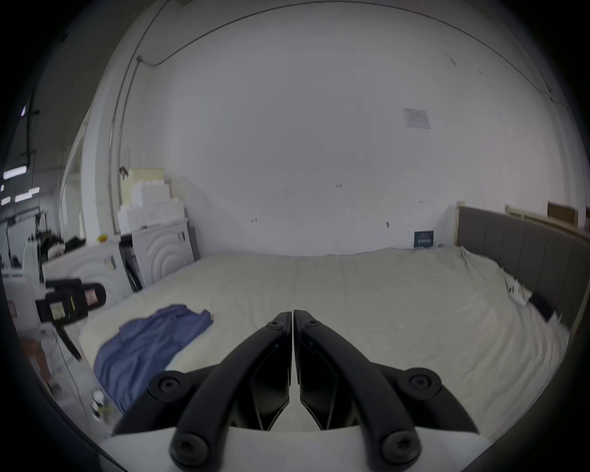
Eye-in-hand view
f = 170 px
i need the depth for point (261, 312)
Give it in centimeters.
Roughly 59.4cm from the viewpoint.

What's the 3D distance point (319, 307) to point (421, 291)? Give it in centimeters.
Around 43.7cm.

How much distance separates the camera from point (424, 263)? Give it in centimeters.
Estimated at 80.5cm.

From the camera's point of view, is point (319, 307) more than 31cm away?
Yes.

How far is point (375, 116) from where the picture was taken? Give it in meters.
Estimated at 0.977m.

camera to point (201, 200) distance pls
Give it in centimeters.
137.7cm.

